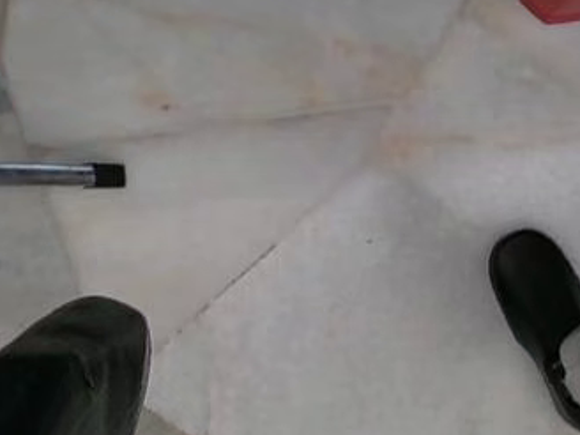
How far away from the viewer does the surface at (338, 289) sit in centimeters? Roughly 67.1 centimeters.
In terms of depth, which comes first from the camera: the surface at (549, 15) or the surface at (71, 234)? That's the surface at (549, 15).
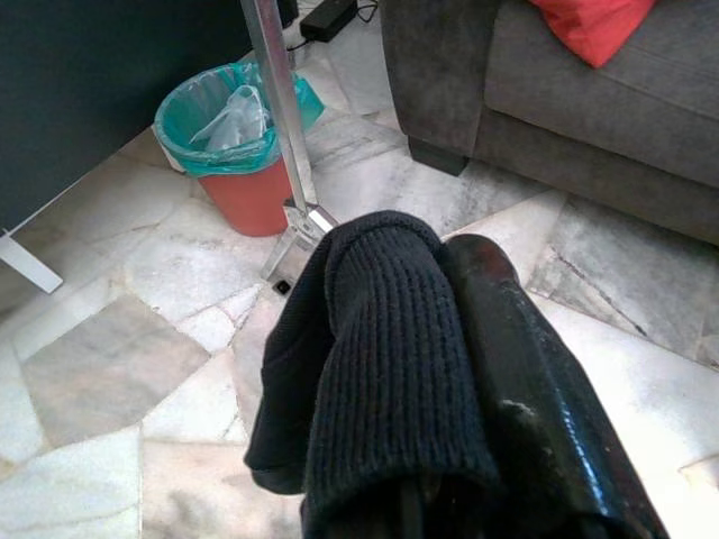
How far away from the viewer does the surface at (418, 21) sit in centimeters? Roughly 77.5 centimeters.
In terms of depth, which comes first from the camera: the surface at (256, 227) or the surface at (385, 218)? That's the surface at (385, 218).
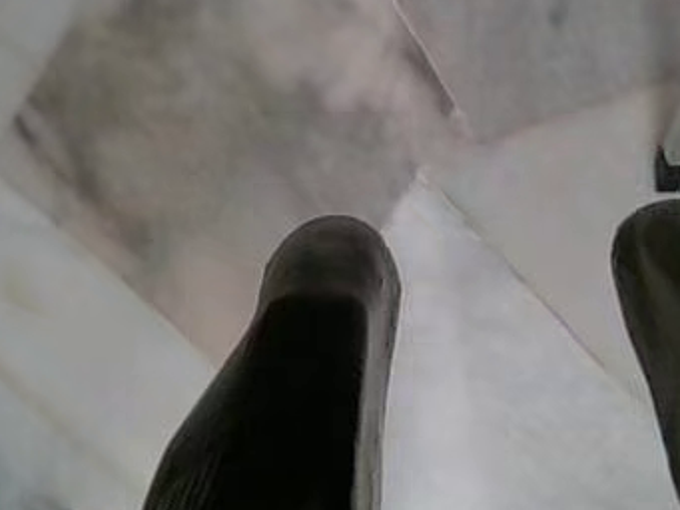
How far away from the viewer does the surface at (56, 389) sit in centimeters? Roughly 67.8 centimeters.
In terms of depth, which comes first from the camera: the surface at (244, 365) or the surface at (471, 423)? That's the surface at (244, 365).
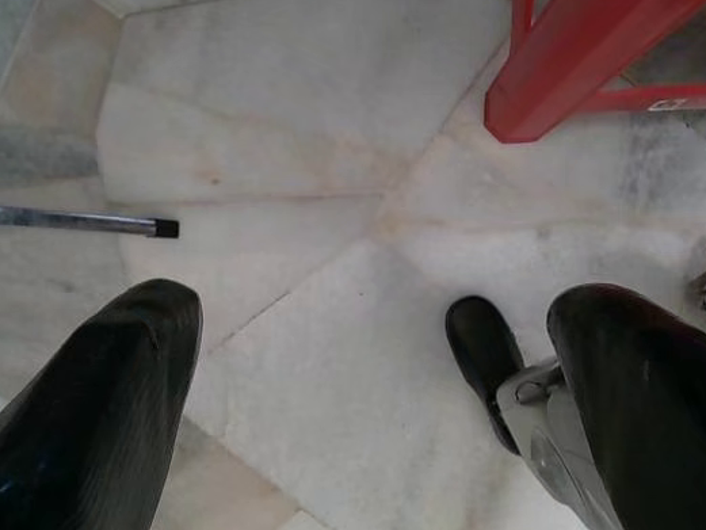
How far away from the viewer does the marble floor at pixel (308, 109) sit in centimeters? Roughly 67.1 centimeters.
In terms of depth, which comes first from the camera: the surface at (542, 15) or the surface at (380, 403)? That's the surface at (542, 15).
